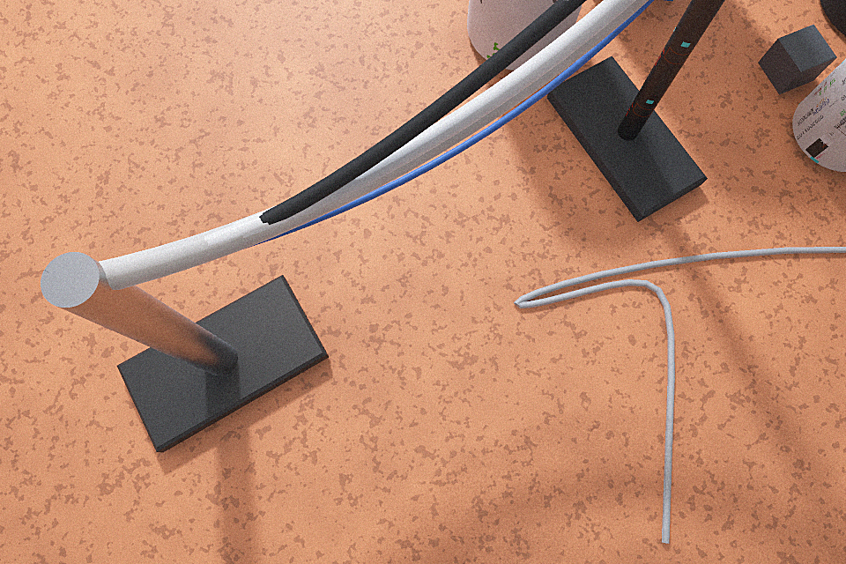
Query: The cube at column 797, row 59 — depth? Roughly is fine.
Result: 449 millimetres from the camera.
Query: Camera distance of the spot at pixel column 477, row 3? Roughly is fine.
Result: The depth is 438 millimetres.
Query: If I'm looking through this camera, how far away is the spot at pixel column 510, row 129? Roughly is fine.
Result: Around 467 millimetres.
Query: How far does the camera sit from the spot at pixel column 173, row 434? Roughly is fine.
Result: About 393 millimetres from the camera.
Query: How far apart, point to point, are the cube at column 797, row 59 and the spot at pixel column 477, row 3? Roughly is fine.
Result: About 228 millimetres apart.
Query: From where this photo was taken, how far away is the spot at pixel column 383, row 266? Roughly is fine.
Result: It's about 439 millimetres away.
Query: In terms of distance to the camera, which is greater: the spot at pixel column 339, row 397 or the spot at pixel column 679, row 44?
Result: I'd go with the spot at pixel column 339, row 397.
Query: Estimate the camera's range to the spot at pixel column 328, row 122. Roughly is fine.
Result: Its depth is about 469 millimetres.
